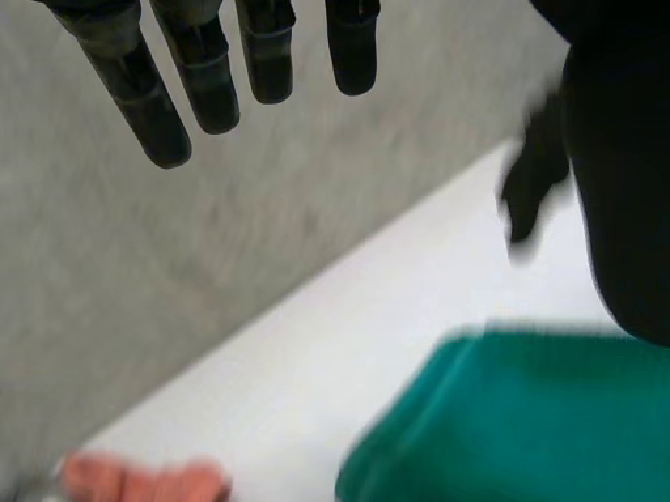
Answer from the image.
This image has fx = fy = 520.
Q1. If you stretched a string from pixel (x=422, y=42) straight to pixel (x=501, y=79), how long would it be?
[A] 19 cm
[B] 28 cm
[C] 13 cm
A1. [A]

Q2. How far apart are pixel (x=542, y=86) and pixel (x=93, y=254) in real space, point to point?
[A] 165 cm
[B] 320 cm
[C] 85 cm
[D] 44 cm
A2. [C]

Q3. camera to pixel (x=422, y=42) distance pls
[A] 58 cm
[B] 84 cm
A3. [B]

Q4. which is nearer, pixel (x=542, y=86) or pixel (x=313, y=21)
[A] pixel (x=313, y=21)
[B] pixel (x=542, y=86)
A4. [A]

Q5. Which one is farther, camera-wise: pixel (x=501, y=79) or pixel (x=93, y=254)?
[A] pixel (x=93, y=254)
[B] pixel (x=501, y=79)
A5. [B]

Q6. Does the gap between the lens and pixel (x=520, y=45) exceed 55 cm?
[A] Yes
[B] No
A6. [A]

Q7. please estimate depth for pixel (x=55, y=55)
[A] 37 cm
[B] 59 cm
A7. [B]

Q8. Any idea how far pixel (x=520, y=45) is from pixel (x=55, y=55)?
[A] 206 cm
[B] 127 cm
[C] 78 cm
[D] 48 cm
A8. [C]

